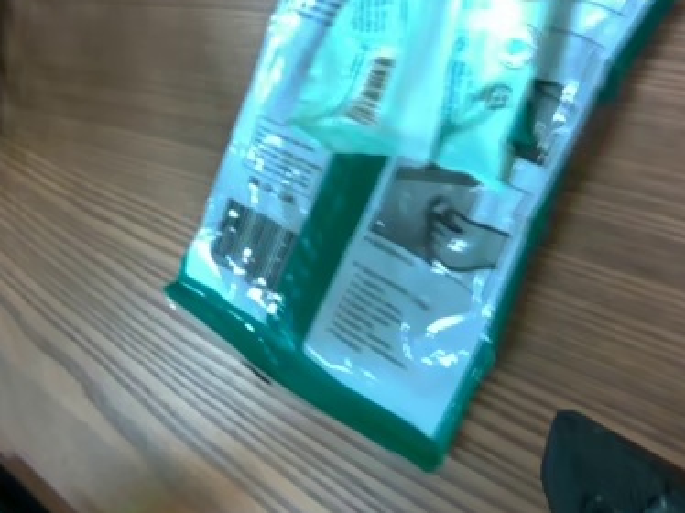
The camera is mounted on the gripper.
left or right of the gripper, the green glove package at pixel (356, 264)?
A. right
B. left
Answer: A
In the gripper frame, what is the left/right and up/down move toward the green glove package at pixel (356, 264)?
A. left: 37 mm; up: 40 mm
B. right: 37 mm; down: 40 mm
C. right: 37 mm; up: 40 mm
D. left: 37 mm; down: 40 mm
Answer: B
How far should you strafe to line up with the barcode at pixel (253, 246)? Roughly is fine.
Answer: left: 3 mm
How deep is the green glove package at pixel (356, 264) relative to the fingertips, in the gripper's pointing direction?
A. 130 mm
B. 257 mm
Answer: A
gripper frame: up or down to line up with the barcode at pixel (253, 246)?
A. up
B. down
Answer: B
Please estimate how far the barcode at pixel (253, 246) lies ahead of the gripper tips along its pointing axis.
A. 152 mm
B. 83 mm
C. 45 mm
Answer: A
